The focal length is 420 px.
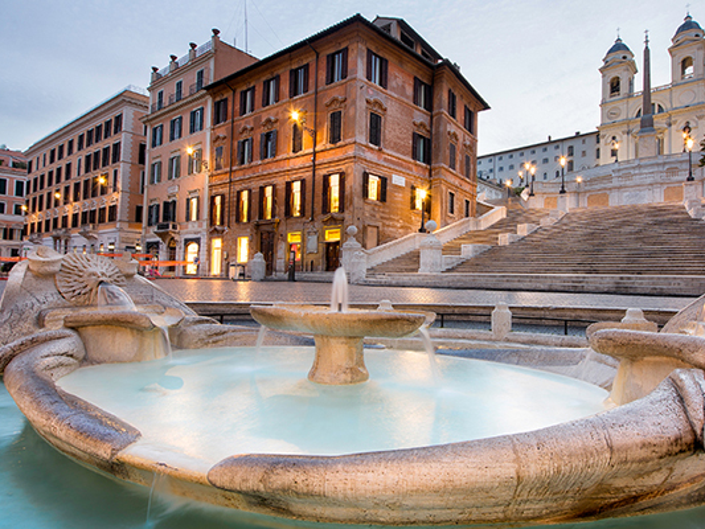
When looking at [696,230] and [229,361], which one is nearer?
[229,361]

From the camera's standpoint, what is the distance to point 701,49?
54.4m

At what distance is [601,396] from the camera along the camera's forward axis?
320 cm

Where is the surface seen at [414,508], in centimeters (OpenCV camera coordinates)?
(22, 88, 155)

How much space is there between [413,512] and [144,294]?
4131mm

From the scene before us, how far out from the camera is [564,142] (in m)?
77.7

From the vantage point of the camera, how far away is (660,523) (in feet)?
5.90

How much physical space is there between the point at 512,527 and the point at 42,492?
6.98 feet

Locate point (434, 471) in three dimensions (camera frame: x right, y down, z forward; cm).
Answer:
(28, 72, 149)

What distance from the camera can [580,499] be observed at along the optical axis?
5.41 ft

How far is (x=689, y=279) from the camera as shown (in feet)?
35.0

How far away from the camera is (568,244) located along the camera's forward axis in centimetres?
1763

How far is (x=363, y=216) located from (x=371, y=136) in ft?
15.5

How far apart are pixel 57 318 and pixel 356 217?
19.7 m

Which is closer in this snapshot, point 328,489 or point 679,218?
point 328,489

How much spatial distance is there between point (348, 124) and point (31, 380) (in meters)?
22.8

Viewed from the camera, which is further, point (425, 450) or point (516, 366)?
point (516, 366)

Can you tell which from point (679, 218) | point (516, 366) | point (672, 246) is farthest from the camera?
point (679, 218)

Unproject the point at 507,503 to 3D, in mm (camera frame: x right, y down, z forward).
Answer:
(563, 870, 1572)

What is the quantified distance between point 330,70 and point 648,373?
2551cm

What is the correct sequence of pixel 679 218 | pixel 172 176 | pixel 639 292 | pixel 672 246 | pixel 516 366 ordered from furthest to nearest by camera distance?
1. pixel 172 176
2. pixel 679 218
3. pixel 672 246
4. pixel 639 292
5. pixel 516 366

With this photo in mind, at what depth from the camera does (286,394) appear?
3194 millimetres

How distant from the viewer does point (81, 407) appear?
220 centimetres
